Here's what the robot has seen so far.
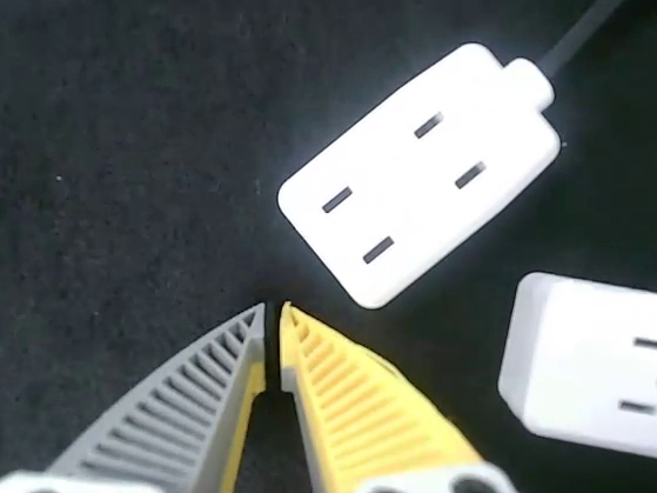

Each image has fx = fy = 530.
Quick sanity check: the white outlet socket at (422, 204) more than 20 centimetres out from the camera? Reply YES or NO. NO
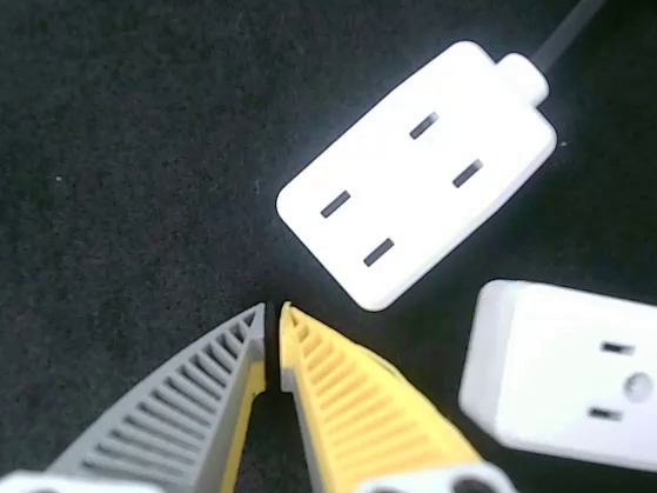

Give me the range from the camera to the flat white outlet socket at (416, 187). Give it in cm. 9.8
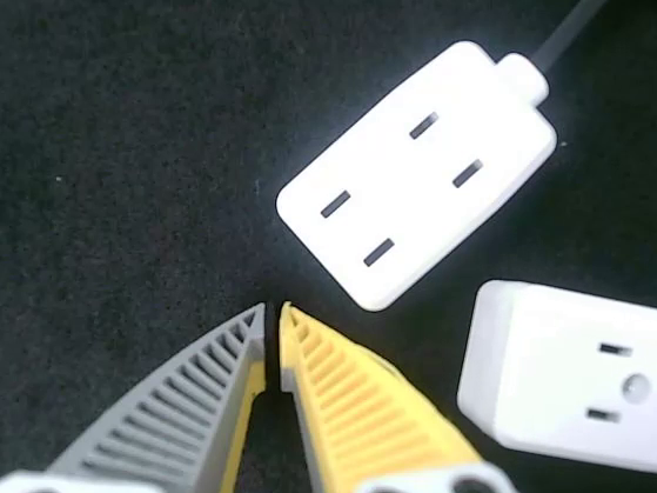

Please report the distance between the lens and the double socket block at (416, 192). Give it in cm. 9.8
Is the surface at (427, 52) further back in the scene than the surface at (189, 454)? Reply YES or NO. YES
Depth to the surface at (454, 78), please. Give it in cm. 9.9
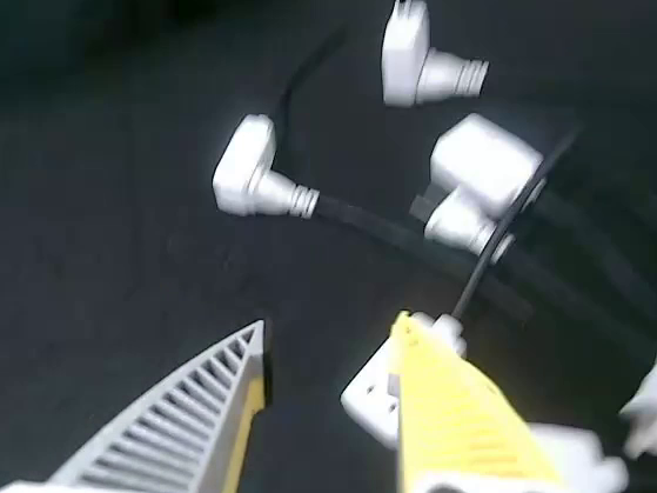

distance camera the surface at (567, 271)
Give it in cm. 25.6
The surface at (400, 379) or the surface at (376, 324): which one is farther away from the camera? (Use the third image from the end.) surface at (376, 324)
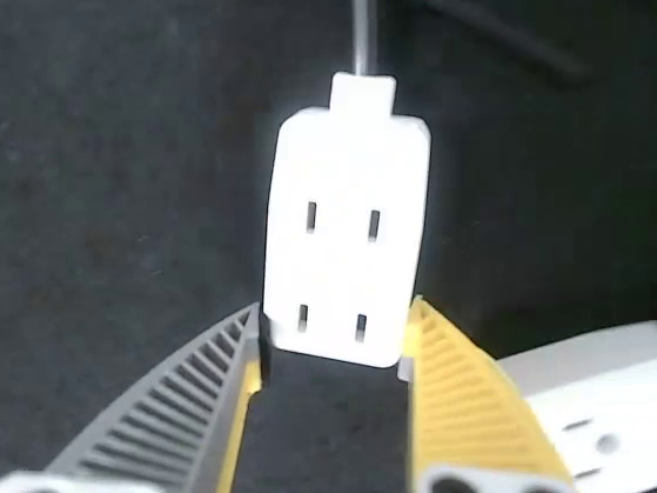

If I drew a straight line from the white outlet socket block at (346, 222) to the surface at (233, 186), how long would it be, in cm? 3.1
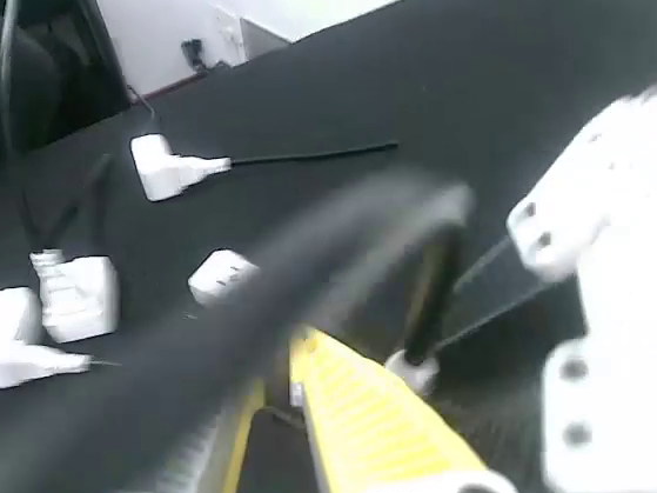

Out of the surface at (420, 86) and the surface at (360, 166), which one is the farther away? surface at (420, 86)
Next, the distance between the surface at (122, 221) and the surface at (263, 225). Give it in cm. 10.1
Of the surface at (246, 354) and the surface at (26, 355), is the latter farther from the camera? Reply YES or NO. YES
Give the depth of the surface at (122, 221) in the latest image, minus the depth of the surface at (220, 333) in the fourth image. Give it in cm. 10.0
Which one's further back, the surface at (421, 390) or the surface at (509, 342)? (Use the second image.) surface at (421, 390)
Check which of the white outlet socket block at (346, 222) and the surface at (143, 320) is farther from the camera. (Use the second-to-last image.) surface at (143, 320)
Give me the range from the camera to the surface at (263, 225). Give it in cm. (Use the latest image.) 35.2
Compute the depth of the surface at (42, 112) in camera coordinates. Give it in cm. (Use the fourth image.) 37.6
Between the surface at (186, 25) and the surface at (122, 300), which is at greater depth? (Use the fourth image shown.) surface at (186, 25)
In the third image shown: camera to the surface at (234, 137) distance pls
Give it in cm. 11.8
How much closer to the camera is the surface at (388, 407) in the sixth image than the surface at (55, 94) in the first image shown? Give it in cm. 2.1
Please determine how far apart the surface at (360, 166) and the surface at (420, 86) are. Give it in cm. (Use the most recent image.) 10.9
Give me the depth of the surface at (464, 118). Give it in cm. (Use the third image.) 9.9
